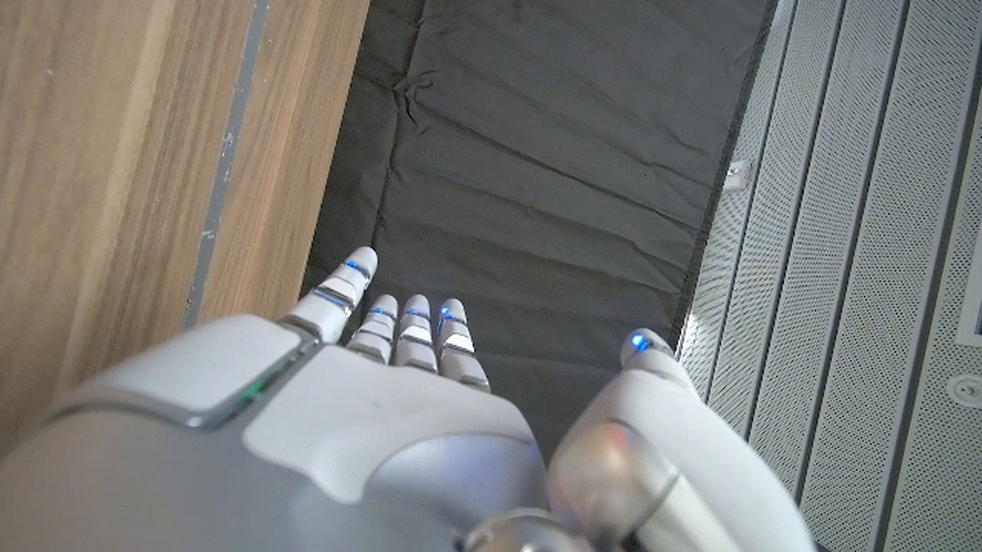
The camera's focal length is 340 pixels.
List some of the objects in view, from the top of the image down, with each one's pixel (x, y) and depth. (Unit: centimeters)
- gray perforated metal panel: [812, 37], 140.4 cm
- brown wooden cabinet: [164, 164], 18.1 cm
- gray perforated metal panel: [837, 178], 122.5 cm
- gray perforated metal panel: [714, 282], 160.2 cm

